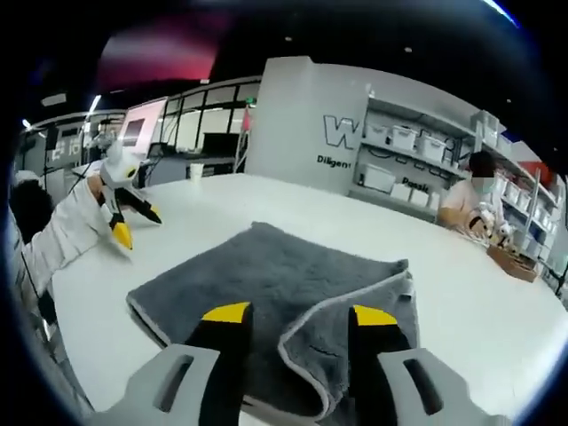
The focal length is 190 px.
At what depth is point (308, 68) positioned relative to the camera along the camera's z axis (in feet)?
7.348

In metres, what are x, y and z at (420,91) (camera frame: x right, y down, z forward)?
(1.860, -1.918, 1.810)

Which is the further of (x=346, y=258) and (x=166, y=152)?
(x=166, y=152)

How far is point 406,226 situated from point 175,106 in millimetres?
6074

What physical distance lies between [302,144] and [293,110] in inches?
22.86

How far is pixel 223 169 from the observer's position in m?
2.629

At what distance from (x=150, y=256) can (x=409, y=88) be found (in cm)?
324.6

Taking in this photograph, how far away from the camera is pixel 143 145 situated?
0.467 metres

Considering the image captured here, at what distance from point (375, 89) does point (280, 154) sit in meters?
1.851

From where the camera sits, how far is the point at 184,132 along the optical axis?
3.979 m

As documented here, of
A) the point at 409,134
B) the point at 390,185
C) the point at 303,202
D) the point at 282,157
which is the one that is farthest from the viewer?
the point at 282,157

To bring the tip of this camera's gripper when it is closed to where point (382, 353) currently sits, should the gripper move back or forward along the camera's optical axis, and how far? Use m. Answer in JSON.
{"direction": "back", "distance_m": 0.071}

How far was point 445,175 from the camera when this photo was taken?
207.1 cm

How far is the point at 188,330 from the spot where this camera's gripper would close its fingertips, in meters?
0.136

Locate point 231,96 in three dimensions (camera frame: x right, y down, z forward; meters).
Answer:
(-1.416, -2.766, 3.314)

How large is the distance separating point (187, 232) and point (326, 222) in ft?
1.316

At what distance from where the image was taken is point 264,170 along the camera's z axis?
2956mm

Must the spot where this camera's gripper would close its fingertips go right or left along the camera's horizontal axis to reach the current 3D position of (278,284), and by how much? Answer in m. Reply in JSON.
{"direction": "left", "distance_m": 0.035}

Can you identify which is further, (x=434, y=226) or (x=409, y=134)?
(x=409, y=134)

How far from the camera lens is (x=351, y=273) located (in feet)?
1.018

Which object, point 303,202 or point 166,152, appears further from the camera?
point 166,152

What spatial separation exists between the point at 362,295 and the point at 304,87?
3.045m

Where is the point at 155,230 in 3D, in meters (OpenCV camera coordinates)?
(-0.314, 0.021, 0.338)

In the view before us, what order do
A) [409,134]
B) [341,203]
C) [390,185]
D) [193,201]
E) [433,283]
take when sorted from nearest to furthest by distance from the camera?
[433,283], [193,201], [341,203], [409,134], [390,185]

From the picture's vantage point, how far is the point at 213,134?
11.218 ft

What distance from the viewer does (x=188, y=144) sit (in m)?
4.016

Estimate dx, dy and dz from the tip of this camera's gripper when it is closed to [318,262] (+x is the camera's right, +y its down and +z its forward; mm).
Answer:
(31, 20, 205)
